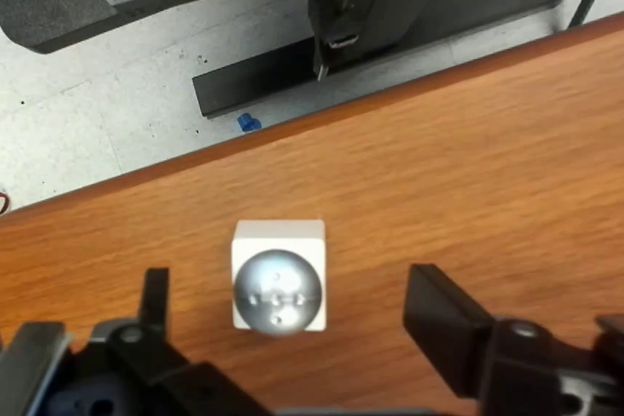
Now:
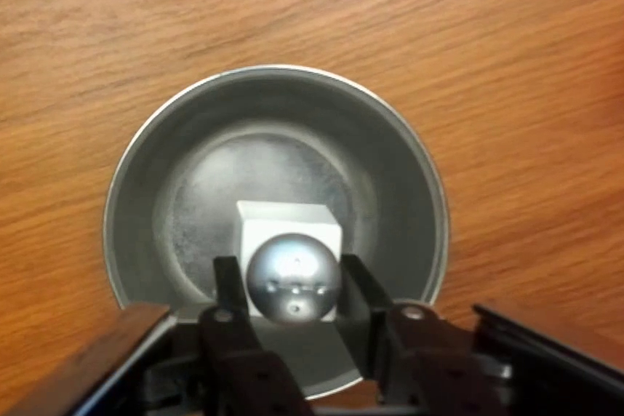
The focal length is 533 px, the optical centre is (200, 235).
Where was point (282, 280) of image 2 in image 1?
moved
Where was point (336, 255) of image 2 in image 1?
moved
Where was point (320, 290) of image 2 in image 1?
moved
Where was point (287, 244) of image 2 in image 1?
moved
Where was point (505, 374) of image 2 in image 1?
on the gripper
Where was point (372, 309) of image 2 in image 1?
on the gripper
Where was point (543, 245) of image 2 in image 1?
out of view
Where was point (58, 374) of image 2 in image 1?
on the gripper
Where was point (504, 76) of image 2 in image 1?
out of view
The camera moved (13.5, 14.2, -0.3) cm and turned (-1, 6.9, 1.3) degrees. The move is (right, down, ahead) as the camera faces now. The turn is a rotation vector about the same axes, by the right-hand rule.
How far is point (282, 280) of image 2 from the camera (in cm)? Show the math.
Match in image 1: it moved, so can't triangulate
Depth ≈ 15.9 cm
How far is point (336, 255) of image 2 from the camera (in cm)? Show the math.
Match in image 1: it moved, so can't triangulate
Depth ≈ 16.8 cm
